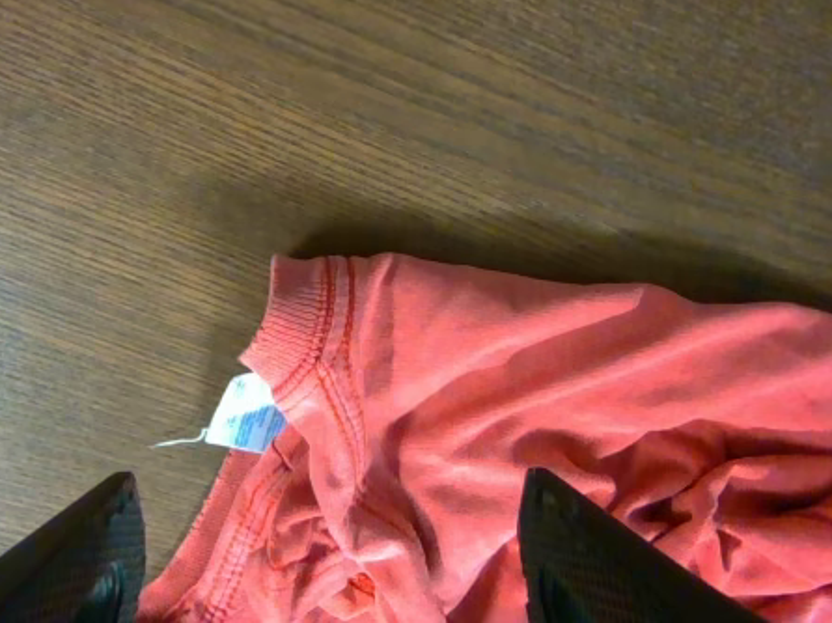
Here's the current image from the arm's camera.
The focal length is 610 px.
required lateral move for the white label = left
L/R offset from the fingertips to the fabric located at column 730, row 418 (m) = 0.130 to the right
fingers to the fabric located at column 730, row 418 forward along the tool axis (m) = 0.088
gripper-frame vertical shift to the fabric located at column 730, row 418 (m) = 0.053 down
